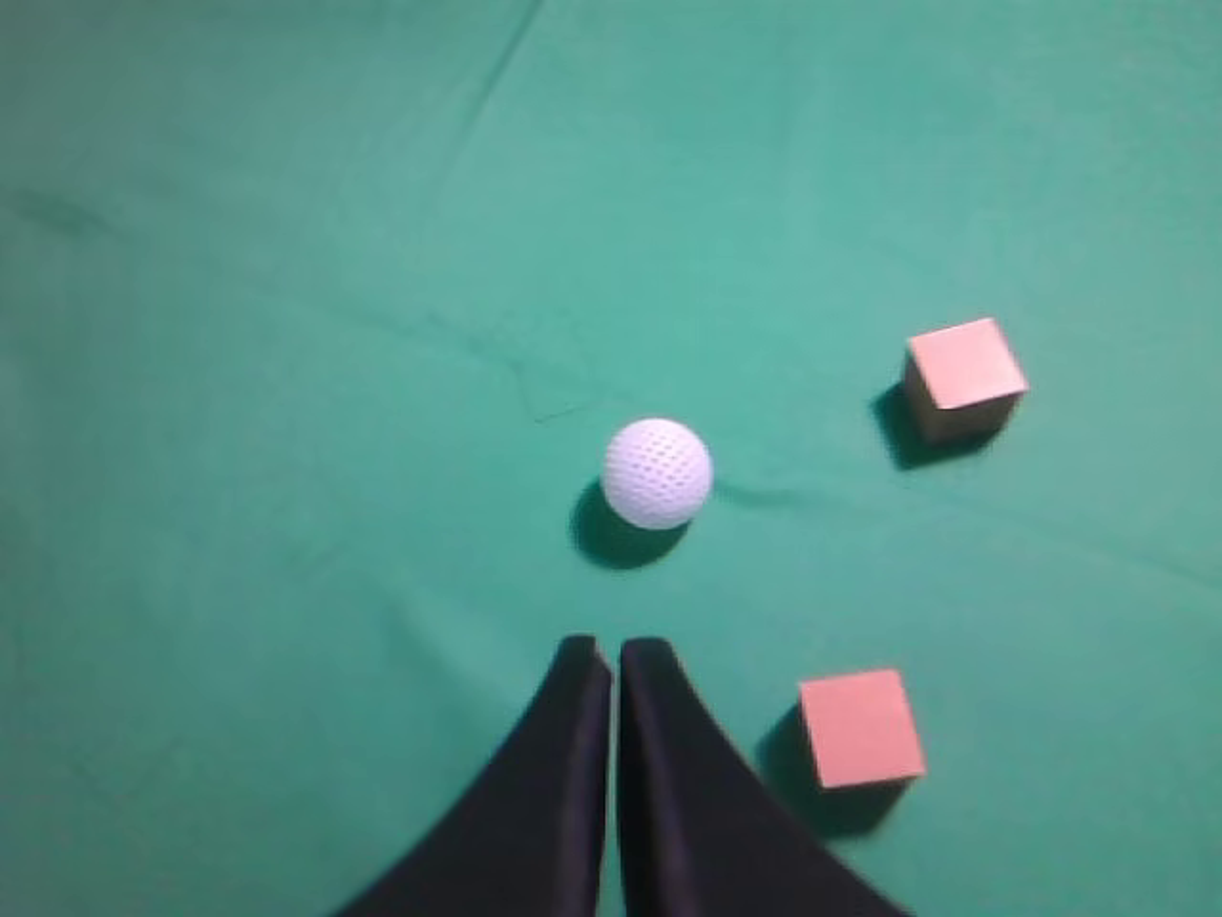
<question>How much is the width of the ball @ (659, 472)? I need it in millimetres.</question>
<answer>About 39 mm across.</answer>
